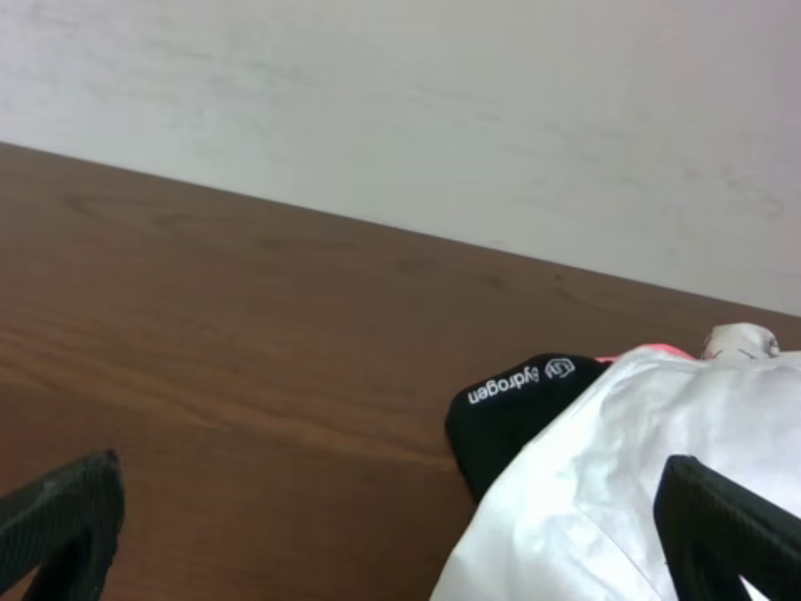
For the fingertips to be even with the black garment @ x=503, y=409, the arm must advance 8 in.
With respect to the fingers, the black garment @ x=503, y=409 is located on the right.
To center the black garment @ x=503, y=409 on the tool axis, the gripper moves 3 in to the right and 5 in down.
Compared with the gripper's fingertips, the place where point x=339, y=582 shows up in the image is lower.
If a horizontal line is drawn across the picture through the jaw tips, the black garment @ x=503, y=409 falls above it.
